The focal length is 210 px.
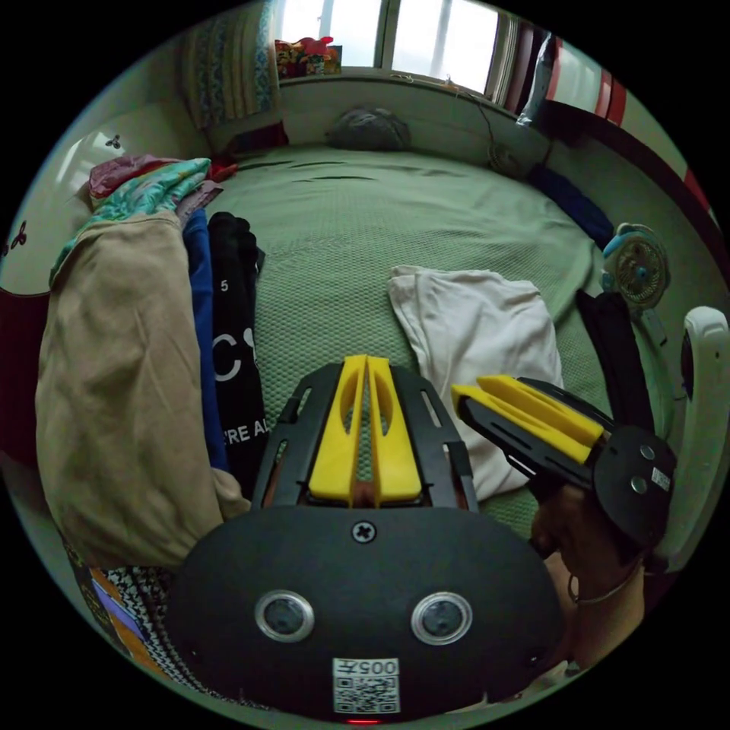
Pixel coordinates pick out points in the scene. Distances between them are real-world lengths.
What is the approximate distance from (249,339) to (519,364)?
1.048 feet

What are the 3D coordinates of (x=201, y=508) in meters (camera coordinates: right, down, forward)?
(-0.109, 0.089, 0.096)

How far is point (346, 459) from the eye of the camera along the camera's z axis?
71mm

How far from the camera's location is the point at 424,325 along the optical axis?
0.794ft

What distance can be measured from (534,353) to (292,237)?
440mm

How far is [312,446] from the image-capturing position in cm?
7.4

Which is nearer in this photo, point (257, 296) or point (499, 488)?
point (499, 488)

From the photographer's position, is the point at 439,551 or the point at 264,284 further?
the point at 264,284

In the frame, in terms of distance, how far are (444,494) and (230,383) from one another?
0.176 meters

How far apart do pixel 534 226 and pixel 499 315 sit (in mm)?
561

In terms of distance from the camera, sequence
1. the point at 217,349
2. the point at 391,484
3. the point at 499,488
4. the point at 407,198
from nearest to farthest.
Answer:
the point at 391,484 < the point at 217,349 < the point at 499,488 < the point at 407,198

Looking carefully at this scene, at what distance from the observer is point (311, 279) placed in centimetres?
28.3

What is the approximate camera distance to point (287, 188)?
1.472ft

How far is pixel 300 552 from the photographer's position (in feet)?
0.136

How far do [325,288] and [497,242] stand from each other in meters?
0.398

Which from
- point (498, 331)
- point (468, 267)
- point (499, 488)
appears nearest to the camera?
point (499, 488)

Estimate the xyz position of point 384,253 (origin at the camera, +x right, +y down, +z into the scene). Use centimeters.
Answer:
(2.6, -19.3, 31.8)

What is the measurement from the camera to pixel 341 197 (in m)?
0.409

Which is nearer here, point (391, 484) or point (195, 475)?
point (391, 484)

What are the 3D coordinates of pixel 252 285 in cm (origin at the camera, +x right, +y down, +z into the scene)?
(-14.0, -10.4, 22.3)

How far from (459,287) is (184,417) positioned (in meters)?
0.346

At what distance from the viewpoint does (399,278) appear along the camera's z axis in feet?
0.885

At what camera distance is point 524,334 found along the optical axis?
0.253m
